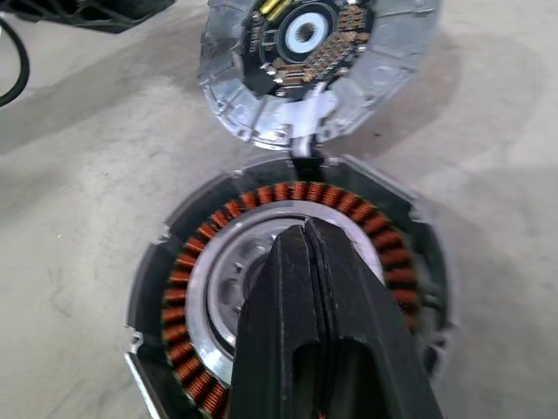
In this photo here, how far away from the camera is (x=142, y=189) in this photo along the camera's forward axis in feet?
0.536

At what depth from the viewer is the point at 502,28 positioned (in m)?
0.142

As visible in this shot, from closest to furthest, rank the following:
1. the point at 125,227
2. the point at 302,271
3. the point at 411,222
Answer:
the point at 302,271 → the point at 411,222 → the point at 125,227

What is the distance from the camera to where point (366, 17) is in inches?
4.50

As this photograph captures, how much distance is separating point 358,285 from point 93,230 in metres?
0.137

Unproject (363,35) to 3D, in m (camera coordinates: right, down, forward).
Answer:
(0.029, -0.058, 0.114)

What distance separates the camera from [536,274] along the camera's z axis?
0.096m

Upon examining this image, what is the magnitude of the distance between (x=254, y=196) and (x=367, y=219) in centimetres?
3.9

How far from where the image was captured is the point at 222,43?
0.454 ft

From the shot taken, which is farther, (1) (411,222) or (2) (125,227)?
(2) (125,227)

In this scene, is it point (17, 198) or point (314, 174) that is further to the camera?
point (17, 198)

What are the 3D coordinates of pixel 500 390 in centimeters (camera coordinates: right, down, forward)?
(5.6, 4.6, 8.5)

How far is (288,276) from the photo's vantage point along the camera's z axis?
0.069 m

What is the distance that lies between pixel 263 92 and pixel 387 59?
0.046 metres

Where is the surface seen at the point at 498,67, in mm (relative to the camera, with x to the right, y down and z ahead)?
(87, -55, 134)

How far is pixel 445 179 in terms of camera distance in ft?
0.392

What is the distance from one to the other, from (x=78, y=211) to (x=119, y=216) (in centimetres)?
2.7

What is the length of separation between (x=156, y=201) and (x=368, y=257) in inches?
4.03

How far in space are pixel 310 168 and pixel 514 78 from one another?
87 millimetres

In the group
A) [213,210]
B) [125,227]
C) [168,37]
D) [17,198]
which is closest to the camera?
[213,210]

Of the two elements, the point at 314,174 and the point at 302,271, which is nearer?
the point at 302,271

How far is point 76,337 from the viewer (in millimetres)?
130

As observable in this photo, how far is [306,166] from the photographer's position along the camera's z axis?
0.386 ft
